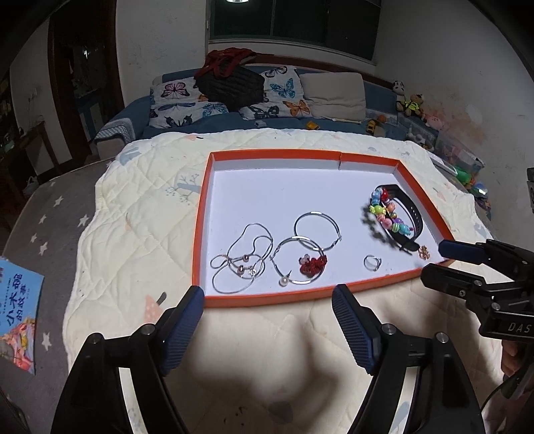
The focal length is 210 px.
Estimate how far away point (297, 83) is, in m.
1.267
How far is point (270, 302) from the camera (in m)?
0.159
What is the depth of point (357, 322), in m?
0.075
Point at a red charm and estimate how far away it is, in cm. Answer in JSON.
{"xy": [312, 264], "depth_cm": 18.2}
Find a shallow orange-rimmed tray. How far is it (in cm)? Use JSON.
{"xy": [300, 296], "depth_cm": 15.4}
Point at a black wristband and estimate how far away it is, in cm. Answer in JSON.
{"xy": [413, 212], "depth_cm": 22.9}
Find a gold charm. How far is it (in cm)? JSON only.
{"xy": [425, 252], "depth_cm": 20.0}
